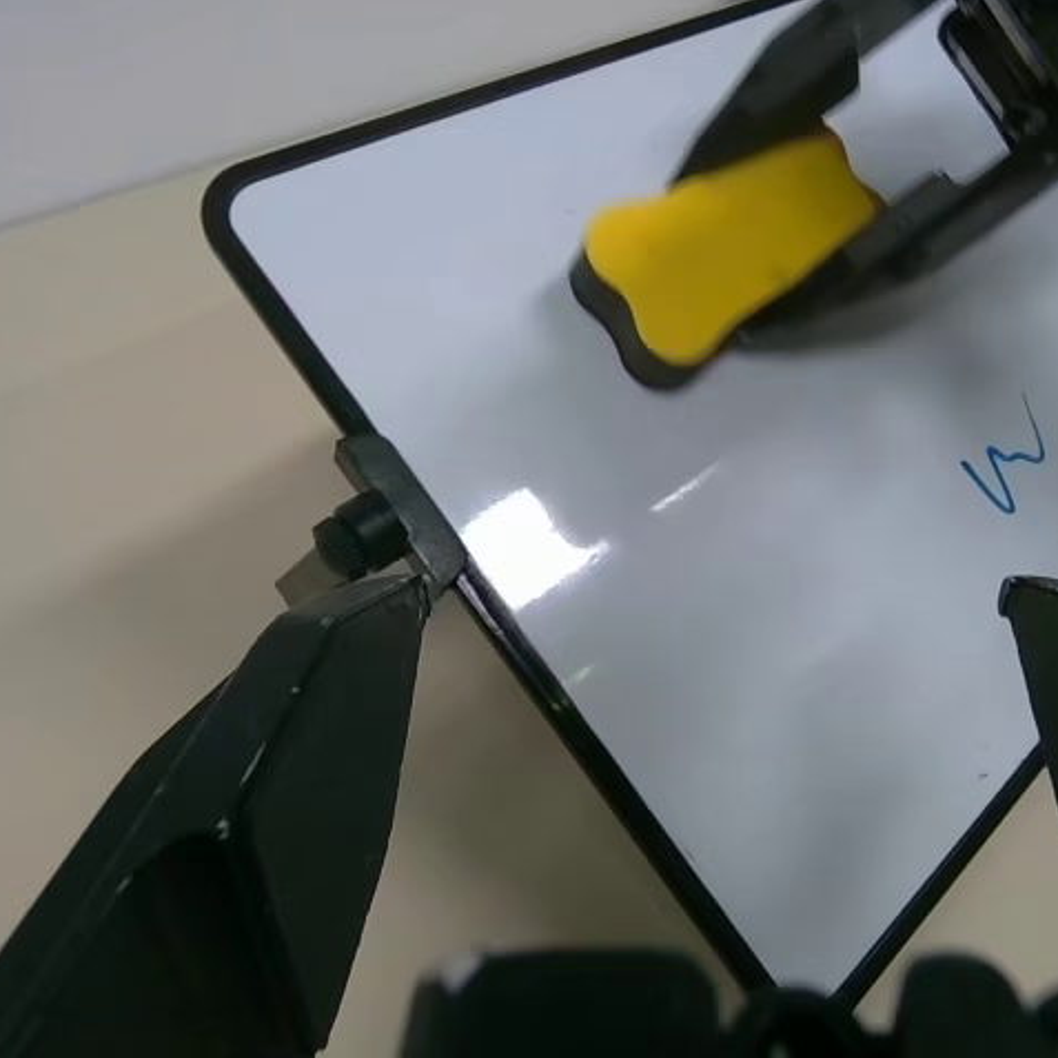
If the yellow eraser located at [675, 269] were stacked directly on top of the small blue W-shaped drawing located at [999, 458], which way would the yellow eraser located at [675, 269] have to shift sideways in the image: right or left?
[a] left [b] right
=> [b] right
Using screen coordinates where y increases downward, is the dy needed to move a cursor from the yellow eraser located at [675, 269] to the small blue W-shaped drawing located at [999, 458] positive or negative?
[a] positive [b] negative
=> [a] positive
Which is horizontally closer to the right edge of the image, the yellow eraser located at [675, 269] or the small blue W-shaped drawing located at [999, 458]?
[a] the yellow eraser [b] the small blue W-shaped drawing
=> [b] the small blue W-shaped drawing
